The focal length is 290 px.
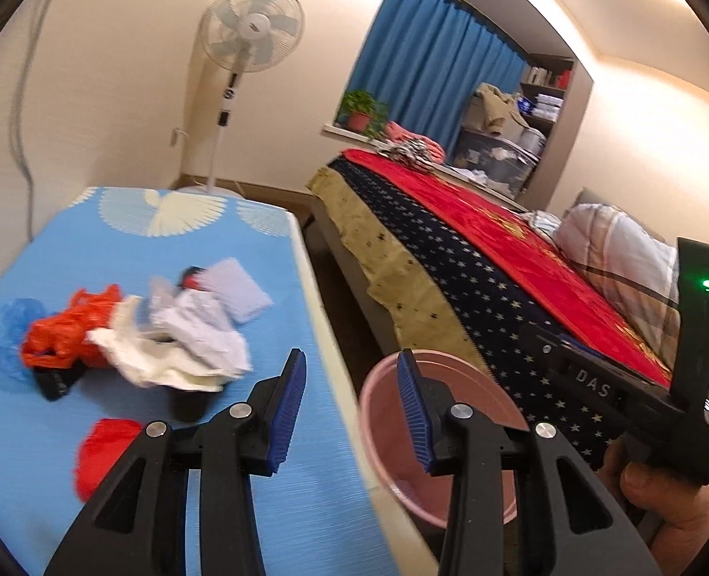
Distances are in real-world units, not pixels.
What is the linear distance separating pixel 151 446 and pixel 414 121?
2.595 meters

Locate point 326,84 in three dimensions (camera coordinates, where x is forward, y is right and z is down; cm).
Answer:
(128.5, -15.0, -109.7)

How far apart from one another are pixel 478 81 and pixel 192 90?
2.363m

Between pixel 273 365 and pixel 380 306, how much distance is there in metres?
0.434

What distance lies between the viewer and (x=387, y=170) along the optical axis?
82.4 centimetres

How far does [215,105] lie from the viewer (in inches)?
45.26

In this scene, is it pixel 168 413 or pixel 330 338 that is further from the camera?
pixel 330 338

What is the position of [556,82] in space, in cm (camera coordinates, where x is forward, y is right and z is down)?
(176.1, 198.7, -200.4)

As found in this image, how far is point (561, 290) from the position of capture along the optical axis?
0.390m

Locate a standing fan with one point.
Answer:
(250, 38)

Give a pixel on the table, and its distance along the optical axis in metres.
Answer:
[117, 240], 0.323 metres

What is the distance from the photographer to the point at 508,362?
0.365 m

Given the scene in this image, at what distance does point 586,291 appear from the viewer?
1.628ft

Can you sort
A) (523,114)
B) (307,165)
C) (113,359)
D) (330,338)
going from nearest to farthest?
(113,359) < (330,338) < (307,165) < (523,114)

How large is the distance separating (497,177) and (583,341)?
224.7 cm

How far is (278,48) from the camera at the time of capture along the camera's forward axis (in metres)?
0.897

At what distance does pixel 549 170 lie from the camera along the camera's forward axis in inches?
81.66

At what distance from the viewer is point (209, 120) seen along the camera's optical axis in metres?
1.185

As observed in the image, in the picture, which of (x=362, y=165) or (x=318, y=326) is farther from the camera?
(x=362, y=165)
